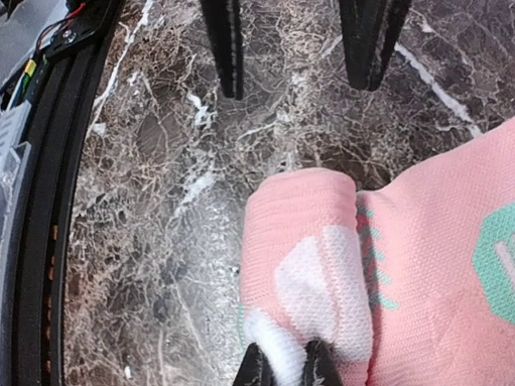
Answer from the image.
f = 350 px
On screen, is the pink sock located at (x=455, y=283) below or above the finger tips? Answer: The pink sock located at (x=455, y=283) appears above the finger tips in the photo.
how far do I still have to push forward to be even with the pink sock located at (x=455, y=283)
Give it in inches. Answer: 0.4 in or so.
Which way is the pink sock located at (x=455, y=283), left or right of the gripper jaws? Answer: Right.
